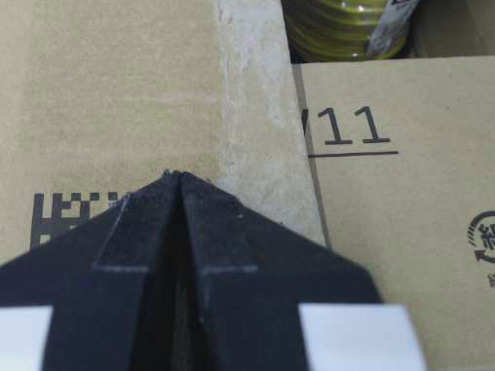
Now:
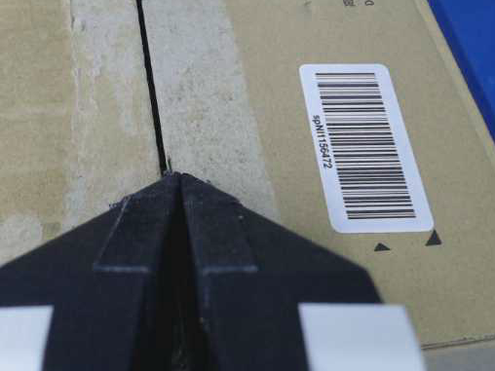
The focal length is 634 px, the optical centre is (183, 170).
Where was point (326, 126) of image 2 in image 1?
moved
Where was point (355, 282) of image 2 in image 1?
on the gripper
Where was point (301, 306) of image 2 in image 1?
on the gripper
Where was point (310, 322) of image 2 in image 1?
on the gripper
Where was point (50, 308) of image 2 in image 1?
on the gripper
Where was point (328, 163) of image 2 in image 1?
moved
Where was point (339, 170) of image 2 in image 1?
moved
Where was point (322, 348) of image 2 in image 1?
on the gripper
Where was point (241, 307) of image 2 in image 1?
on the gripper
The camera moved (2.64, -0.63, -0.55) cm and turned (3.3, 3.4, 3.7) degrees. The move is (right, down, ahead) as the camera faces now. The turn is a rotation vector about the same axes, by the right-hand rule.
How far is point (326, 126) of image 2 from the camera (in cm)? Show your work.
Match in image 1: it moved, so can't triangulate
Estimated depth ~ 18.6 cm
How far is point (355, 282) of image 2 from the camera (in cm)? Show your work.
Match in image 1: it moves with the camera, so can't triangulate
Estimated depth ~ 8.9 cm
